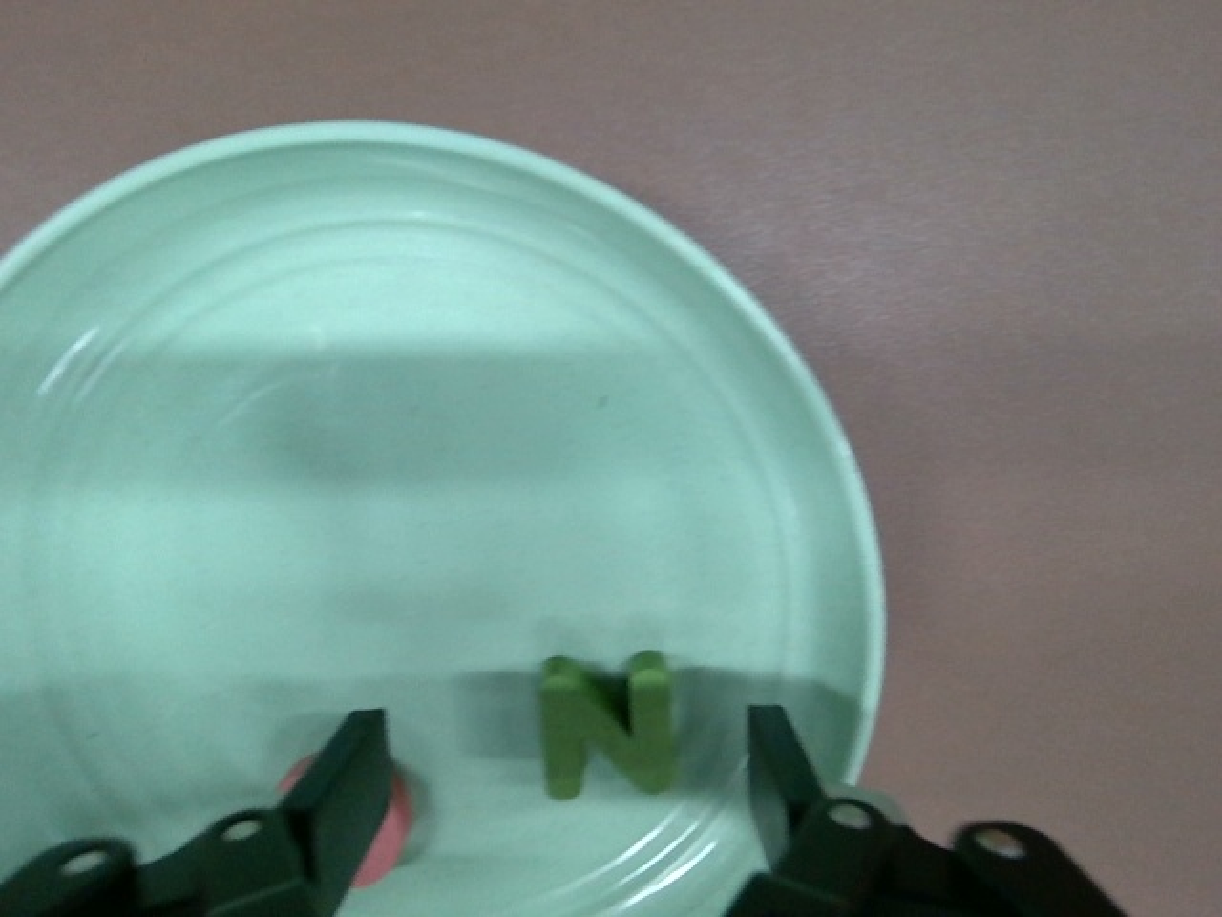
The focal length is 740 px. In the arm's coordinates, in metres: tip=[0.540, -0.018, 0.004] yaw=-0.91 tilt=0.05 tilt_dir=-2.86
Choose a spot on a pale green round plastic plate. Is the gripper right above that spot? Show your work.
Pale green round plastic plate: pixel (384, 415)
Going straight down, the gripper lands at: (566, 730)
Offset right in the picture: about -0.038 m
Offset up in the picture: about 0.070 m
Picture right, in the arm's axes = (cos(yaw), sin(yaw)) = (cos(-0.91), sin(-0.91)) = (0.614, -0.790)
Picture up, in the arm's axes = (-sin(yaw), cos(yaw)) = (0.790, 0.614)
Move = offset right * picture right + offset up * picture up = -0.038 * (0.614, -0.790) + 0.070 * (0.790, 0.614) = (0.032, 0.073) m
Goal = tip + move = (0.540, -0.018) + (0.032, 0.073) = (0.572, 0.055) m
Distance to move = sqrt(0.032^2 + 0.073^2) = 0.080 m
Lined up (within 0.02 m)? 0.080 >= 0.02, so no
